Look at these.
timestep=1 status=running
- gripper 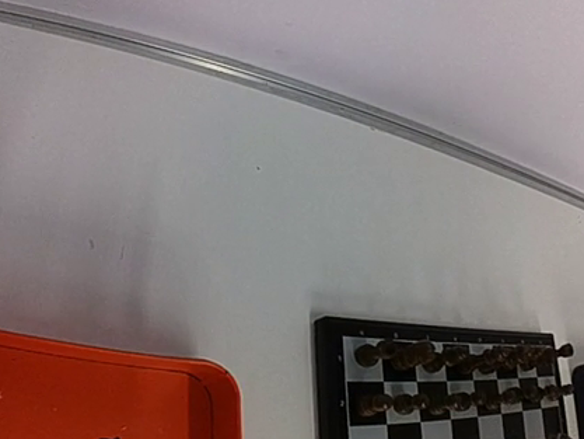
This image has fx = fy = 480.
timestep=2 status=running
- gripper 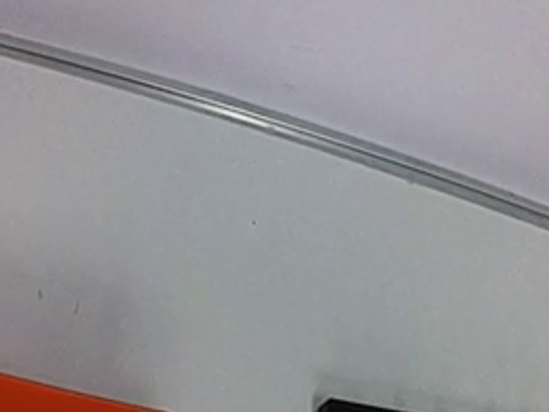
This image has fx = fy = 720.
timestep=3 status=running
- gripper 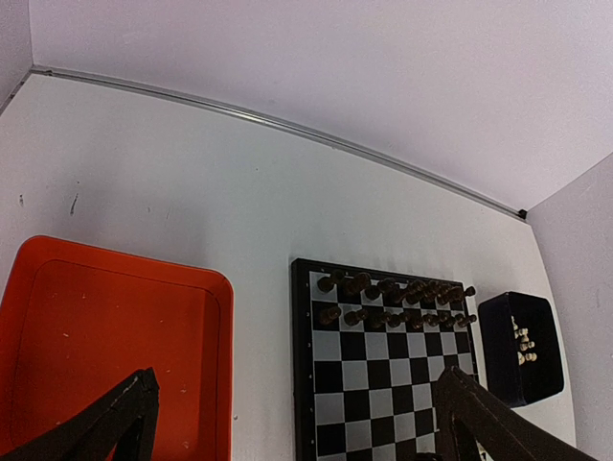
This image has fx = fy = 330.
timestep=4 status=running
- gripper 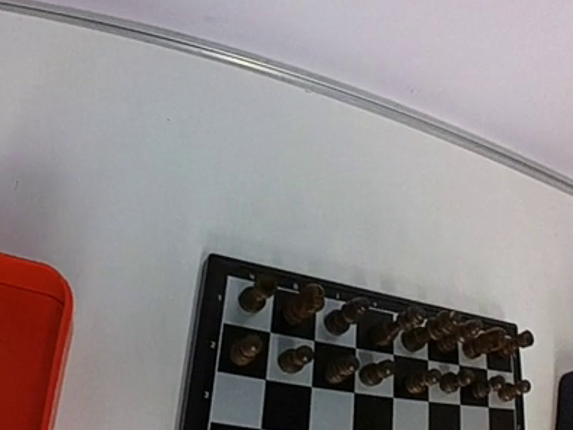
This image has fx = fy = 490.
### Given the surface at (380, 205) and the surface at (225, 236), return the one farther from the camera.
The surface at (380, 205)

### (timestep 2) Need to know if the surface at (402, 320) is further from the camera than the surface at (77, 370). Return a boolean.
True

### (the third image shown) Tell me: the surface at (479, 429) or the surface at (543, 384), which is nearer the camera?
The surface at (479, 429)

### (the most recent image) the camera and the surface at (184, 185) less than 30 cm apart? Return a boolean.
False

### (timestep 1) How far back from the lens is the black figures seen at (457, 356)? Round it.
~32 cm

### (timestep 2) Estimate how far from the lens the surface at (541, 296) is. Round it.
~52 cm

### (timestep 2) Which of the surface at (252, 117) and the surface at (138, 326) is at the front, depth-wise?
The surface at (138, 326)

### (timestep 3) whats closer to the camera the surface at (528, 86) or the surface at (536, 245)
The surface at (528, 86)

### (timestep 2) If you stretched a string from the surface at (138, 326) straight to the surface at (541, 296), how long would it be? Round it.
~31 cm

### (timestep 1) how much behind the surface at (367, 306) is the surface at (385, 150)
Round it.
~9 cm

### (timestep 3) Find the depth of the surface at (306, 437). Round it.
~26 cm

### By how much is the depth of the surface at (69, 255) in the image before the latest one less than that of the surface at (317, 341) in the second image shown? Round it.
18 cm

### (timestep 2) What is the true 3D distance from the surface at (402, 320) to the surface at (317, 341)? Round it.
~7 cm

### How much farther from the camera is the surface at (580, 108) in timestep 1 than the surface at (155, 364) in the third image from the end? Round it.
12 cm

